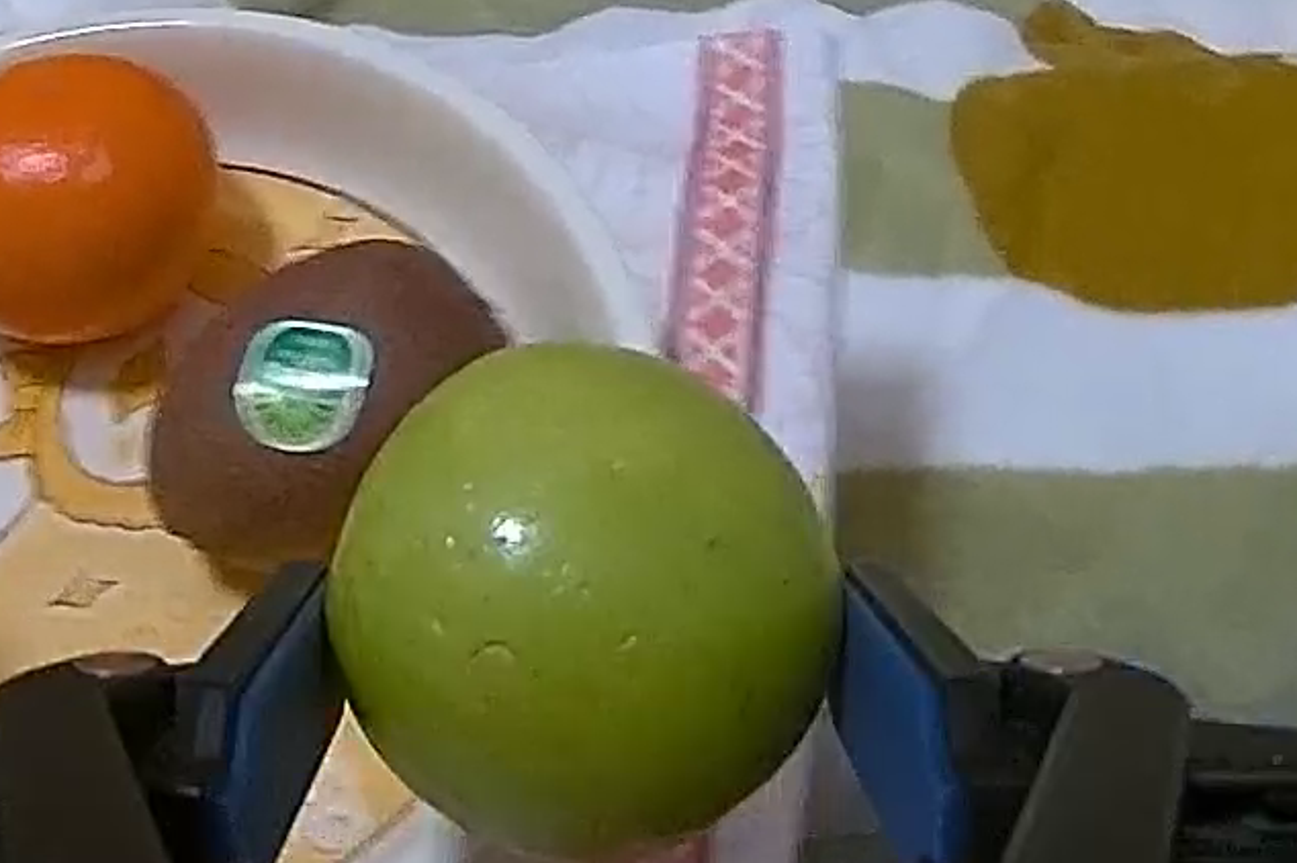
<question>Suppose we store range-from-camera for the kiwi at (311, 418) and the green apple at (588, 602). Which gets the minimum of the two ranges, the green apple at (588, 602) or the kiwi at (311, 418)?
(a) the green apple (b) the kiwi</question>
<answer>(a)</answer>
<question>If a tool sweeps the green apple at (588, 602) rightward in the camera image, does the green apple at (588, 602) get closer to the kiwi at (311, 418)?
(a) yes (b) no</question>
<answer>(b)</answer>
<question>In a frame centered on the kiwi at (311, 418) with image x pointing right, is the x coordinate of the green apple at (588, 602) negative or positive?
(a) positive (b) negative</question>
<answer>(a)</answer>
